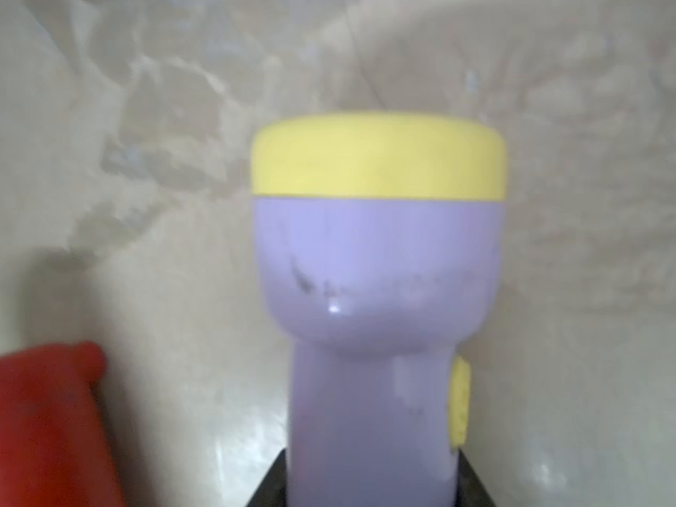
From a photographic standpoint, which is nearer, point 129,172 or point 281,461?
point 281,461

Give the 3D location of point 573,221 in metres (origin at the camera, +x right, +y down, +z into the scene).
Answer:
(0.058, -0.007, 0.083)

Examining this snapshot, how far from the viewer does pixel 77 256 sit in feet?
0.370

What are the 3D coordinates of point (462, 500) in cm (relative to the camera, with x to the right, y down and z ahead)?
(2.7, 4.9, 7.2)

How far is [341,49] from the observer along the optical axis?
0.301 ft

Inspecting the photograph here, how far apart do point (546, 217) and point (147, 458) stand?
0.432 feet

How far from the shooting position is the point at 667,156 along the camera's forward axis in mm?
77

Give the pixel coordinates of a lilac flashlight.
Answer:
(378, 264)

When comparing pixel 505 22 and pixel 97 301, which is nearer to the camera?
pixel 505 22

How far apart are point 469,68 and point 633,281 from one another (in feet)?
0.204

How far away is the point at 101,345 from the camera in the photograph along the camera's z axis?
4.47 inches

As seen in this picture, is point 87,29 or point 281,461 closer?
point 281,461

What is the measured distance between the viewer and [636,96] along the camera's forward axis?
0.078 m

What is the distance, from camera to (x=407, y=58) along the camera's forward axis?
0.291ft

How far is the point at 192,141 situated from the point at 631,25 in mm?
110

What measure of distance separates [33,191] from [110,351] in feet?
0.159

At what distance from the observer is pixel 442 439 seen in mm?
68

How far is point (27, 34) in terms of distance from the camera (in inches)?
4.34
